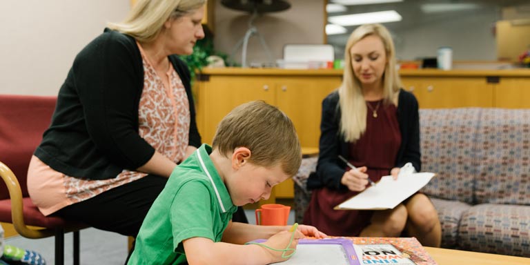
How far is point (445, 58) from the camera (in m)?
3.539
